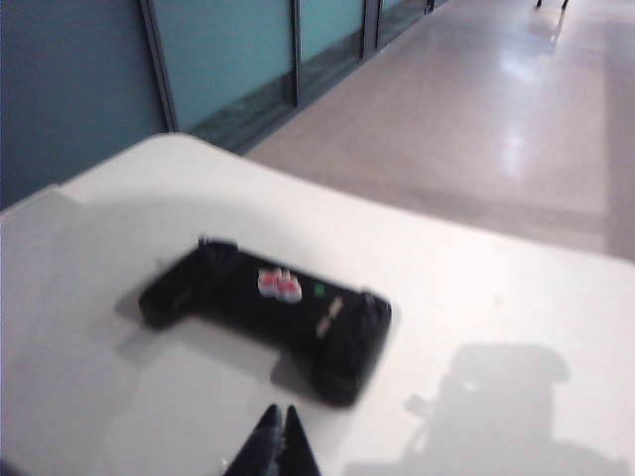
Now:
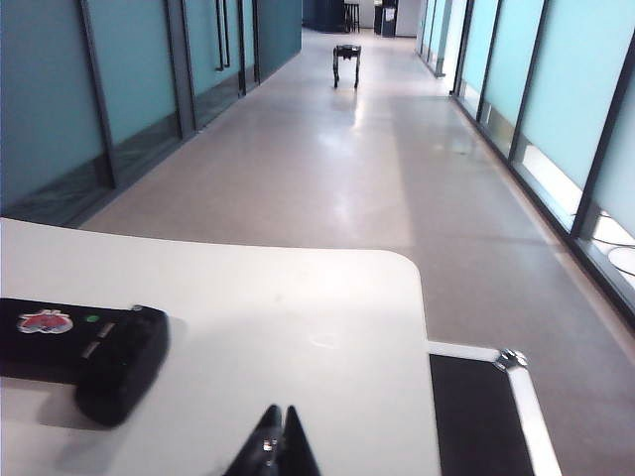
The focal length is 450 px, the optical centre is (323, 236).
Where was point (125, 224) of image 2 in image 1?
[301, 144]
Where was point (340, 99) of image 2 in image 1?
[542, 22]
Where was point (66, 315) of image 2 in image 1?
[296, 280]
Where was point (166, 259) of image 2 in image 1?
[376, 227]
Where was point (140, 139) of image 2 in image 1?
[324, 57]
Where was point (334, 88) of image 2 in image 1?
[537, 8]
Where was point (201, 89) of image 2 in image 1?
[389, 3]
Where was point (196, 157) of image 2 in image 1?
[374, 79]
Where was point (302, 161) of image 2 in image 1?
[486, 94]
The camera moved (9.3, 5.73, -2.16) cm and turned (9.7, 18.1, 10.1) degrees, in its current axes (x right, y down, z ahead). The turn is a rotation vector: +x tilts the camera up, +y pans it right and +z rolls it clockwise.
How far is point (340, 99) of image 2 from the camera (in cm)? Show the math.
Same point in image 1: (542, 22)
Lens distortion: small
Corrected for the turn = (542, 22) rotated by (-9.7, -18.1, -10.1) degrees = (349, 104)
Parallax in x = 349 - 340 = 9 px, too small to triangulate
Depth by eye ~ 485.4 cm
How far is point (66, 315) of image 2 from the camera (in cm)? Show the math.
Same point in image 1: (296, 280)
Lens distortion: small
Corrected for the turn = (296, 280) rotated by (-9.7, -18.1, -10.1) degrees = (159, 383)
Parallax in x = 159 - 66 = 93 px
Pixels from centre = 159 - 323 = -164 px
Depth = (focal length * move right - pixels from centre * move ahead) / parallax = (450 * 9.3 - (-164) * (-2.16)) / 93 = (4185 - 354.24) / 93 = 3830.76 / 93 = 41.2 cm
